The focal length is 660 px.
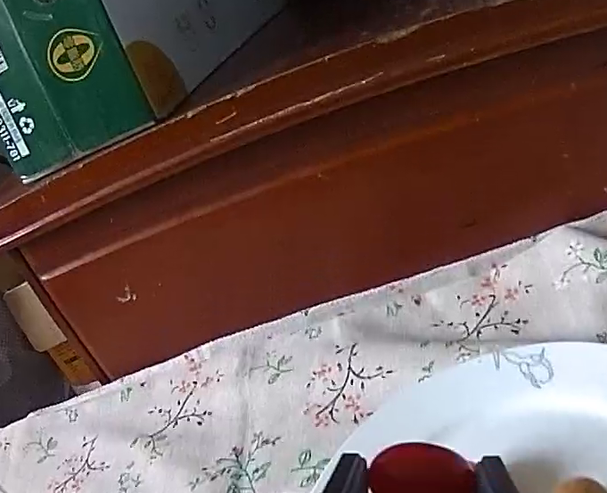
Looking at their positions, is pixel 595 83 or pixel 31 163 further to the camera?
pixel 31 163

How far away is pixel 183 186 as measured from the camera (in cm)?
39.5

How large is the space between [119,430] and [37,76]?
23.9 cm

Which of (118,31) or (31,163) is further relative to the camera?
(31,163)

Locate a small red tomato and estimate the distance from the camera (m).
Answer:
(422, 479), 0.132 m

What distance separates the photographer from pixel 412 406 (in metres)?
0.324

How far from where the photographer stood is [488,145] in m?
0.365

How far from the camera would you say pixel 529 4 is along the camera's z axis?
306 millimetres

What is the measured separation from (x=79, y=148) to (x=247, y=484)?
215mm

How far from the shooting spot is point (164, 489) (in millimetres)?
369

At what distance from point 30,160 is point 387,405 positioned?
0.261 metres

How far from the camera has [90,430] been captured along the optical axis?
0.452 meters

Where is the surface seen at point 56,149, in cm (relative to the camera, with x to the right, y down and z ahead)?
(-15.1, -6.0, 38.1)

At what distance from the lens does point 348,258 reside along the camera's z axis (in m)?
0.415

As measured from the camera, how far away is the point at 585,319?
33.4 centimetres

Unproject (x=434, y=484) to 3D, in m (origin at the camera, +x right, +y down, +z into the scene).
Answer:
(0.027, 0.050, 0.132)

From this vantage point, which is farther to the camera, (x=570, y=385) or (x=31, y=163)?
(x=31, y=163)

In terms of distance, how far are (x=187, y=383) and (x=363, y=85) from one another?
230 mm
